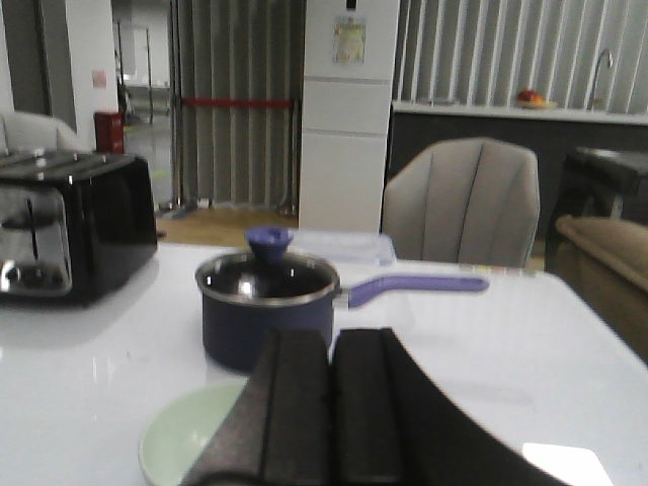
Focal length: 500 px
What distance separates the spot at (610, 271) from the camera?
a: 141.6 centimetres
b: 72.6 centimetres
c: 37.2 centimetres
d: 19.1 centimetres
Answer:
a
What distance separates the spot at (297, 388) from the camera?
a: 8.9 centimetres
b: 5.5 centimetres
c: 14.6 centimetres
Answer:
a
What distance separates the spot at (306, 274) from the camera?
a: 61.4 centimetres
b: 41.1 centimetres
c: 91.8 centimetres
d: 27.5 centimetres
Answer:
a
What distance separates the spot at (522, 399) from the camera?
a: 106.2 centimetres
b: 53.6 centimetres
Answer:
b
